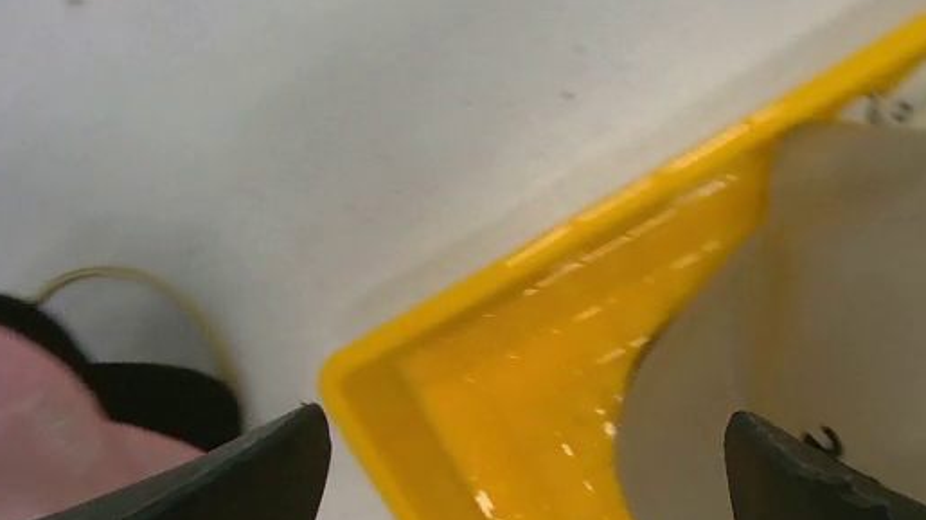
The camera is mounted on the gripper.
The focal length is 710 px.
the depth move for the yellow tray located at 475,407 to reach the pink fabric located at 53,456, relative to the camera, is closer
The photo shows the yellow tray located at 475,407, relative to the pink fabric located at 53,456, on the right.
